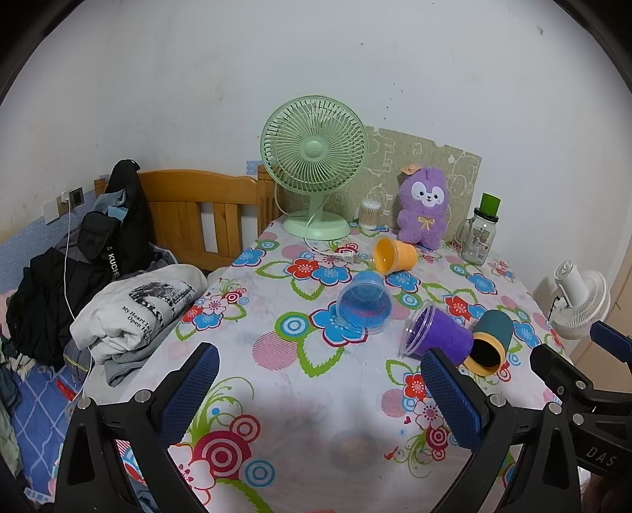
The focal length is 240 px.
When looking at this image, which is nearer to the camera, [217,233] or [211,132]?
[211,132]

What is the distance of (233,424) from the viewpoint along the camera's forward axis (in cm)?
19.7

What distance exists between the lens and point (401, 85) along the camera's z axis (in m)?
0.475

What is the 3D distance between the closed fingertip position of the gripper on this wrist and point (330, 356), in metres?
0.171

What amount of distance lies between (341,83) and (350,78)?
30mm

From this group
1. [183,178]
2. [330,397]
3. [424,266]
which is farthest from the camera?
[183,178]

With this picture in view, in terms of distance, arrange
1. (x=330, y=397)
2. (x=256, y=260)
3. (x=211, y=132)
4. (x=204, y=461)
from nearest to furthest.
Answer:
(x=204, y=461) → (x=330, y=397) → (x=256, y=260) → (x=211, y=132)

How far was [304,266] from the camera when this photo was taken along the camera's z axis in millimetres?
466

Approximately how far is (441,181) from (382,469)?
2.128 ft

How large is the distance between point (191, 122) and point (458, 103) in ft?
2.683

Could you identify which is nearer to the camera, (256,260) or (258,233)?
(256,260)

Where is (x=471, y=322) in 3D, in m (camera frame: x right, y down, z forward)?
(0.266, 0.082, 0.356)

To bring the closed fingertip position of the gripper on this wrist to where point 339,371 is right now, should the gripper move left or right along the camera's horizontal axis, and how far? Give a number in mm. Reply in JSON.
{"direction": "right", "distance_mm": 25}

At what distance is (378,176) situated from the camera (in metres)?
0.628

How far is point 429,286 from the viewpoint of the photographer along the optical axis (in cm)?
44.1

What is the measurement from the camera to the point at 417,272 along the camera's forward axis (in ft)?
1.593

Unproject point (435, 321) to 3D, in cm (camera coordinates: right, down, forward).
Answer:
(14.1, 5.5, 26.5)

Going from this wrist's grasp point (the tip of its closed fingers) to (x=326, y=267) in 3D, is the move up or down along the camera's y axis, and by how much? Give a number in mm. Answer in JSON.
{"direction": "up", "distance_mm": 51}

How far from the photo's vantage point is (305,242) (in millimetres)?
556

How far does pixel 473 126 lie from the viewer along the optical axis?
1.593 ft

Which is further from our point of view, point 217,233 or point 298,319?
point 217,233

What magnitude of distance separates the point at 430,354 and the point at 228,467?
198 millimetres

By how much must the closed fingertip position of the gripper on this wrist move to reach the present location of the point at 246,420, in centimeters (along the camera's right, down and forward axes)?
(-7.1, 10.9, 7.4)

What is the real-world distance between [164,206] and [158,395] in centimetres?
89.7

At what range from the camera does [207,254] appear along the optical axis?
82.5cm

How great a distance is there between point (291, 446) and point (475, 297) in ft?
1.427

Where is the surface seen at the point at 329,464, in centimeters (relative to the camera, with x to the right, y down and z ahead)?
(1.0, 17.3, 17.3)
